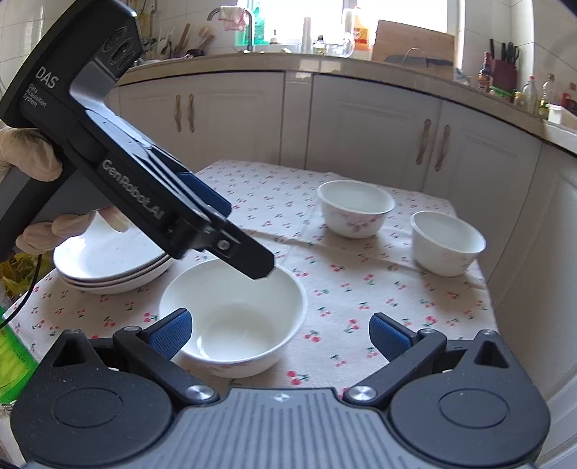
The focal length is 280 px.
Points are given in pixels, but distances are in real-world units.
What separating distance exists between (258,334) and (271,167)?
1.522ft

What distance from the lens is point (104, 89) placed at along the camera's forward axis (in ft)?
0.42

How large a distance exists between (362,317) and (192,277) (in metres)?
0.17

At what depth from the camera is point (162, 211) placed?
94 mm

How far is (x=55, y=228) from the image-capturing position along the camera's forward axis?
0.396 feet

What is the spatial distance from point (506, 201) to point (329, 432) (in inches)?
37.58

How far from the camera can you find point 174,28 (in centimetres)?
110.8

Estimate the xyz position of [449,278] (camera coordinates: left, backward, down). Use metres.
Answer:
(-0.208, -0.310, 0.054)

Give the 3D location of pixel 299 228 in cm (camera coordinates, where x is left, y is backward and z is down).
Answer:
(-1.5, -39.6, -0.9)

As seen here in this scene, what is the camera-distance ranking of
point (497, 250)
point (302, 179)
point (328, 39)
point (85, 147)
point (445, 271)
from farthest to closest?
point (497, 250) > point (328, 39) > point (302, 179) > point (445, 271) > point (85, 147)

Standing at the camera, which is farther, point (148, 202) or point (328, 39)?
point (328, 39)

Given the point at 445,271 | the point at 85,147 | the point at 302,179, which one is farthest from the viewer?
the point at 302,179

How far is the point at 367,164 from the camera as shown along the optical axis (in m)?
0.80

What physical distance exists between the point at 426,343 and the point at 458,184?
2.693 ft

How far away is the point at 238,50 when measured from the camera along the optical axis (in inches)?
44.41

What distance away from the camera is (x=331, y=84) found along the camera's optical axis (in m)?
0.71

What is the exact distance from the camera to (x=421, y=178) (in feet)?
2.50

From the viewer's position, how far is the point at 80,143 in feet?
0.27

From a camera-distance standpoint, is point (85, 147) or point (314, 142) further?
point (314, 142)

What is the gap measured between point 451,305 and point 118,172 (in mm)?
328

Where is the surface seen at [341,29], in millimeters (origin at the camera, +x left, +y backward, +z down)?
(-239, -962, -914)

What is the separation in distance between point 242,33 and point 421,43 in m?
0.84
